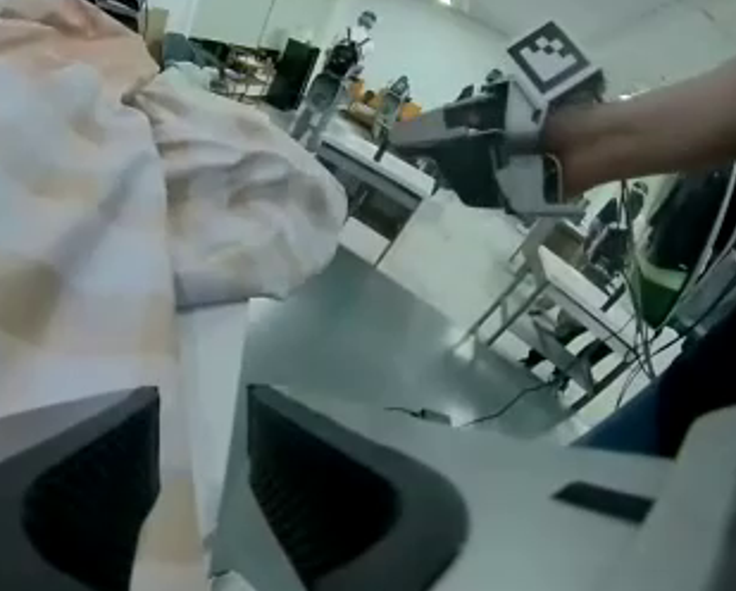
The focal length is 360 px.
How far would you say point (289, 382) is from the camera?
1.185 meters

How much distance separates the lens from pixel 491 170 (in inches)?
12.42

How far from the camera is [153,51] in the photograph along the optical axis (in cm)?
222.8

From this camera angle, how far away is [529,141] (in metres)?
0.276

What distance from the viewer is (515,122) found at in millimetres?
276
